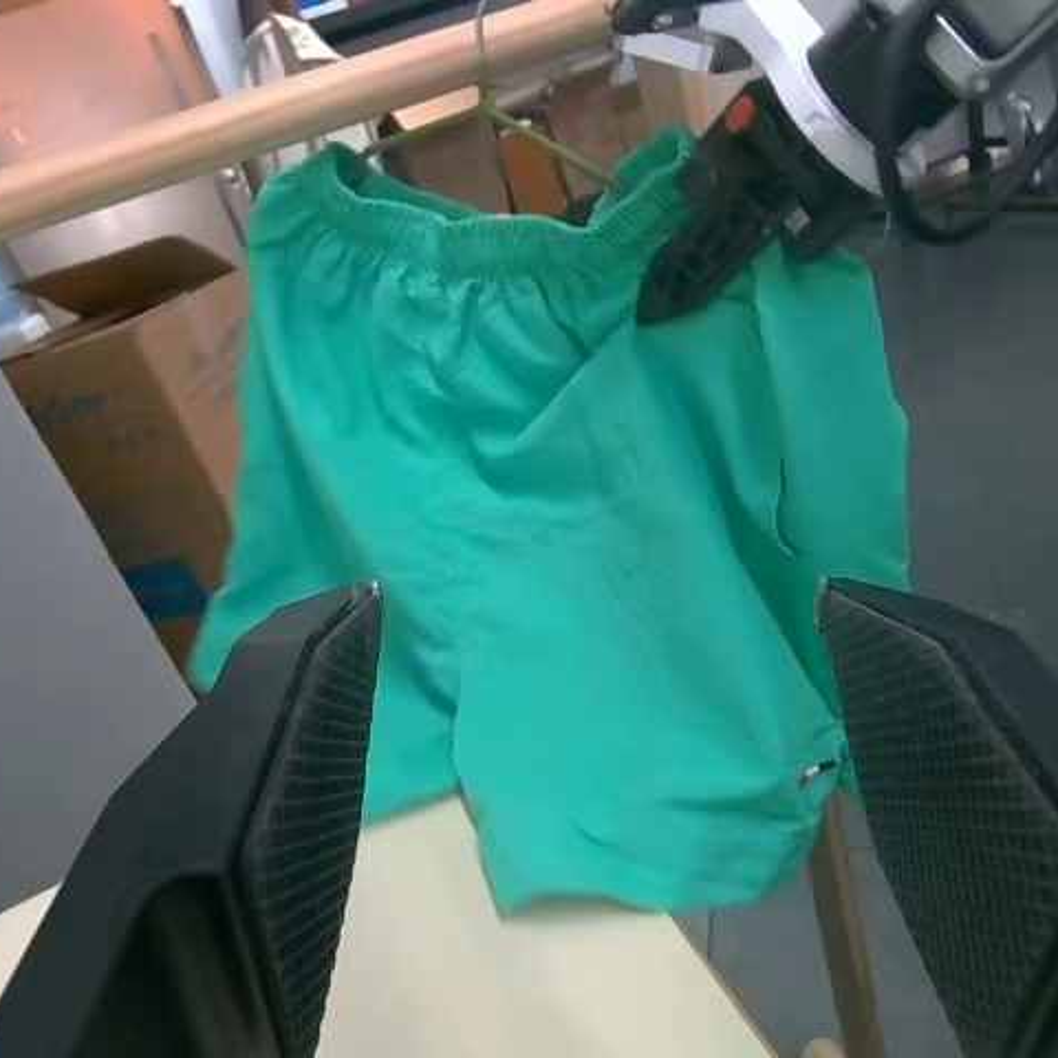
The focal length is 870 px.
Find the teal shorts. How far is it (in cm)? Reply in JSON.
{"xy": [576, 505], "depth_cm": 40.4}
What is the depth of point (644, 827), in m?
0.363
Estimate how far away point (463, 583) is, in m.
0.415
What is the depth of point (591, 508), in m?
0.401
